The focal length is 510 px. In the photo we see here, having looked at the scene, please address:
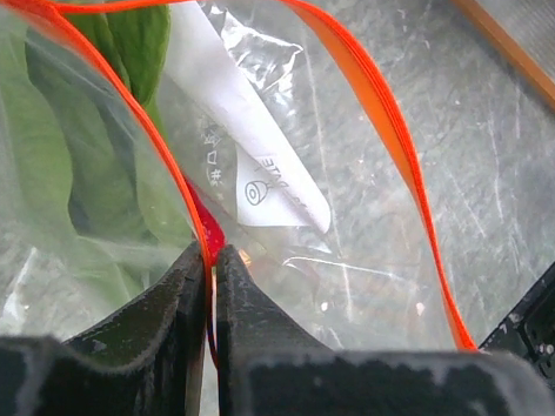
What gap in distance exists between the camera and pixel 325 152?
44.1cm

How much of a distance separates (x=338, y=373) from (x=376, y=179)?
1.454 ft

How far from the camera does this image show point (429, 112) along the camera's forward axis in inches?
20.27

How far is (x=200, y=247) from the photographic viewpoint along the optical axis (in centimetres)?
13.8

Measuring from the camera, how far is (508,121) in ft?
1.898

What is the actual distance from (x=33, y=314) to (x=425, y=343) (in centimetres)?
33.7

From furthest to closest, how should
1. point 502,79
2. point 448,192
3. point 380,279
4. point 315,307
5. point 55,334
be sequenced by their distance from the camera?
point 502,79
point 448,192
point 380,279
point 315,307
point 55,334

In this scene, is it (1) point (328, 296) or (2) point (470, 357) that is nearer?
(2) point (470, 357)

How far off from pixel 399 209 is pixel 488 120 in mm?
171

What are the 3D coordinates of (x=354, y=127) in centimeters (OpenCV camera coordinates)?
(6.8, -7.2, 46.1)

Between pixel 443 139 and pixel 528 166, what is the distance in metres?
0.134

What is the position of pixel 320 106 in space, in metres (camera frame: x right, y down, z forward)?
(0.036, -0.088, 0.444)

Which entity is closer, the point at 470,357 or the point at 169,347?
the point at 470,357

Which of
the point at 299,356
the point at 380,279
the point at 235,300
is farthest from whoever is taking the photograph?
the point at 380,279

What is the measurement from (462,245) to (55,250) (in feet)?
1.254

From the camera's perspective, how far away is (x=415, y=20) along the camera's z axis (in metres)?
0.520

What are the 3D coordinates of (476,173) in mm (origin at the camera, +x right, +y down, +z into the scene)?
(204, -36, 540)

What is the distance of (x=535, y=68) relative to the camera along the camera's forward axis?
580 mm

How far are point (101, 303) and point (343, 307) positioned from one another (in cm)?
20.1

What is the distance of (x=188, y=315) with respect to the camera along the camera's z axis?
3.56 inches

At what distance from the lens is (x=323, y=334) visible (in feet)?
1.372

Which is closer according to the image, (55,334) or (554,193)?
(55,334)

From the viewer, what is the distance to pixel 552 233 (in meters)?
0.596
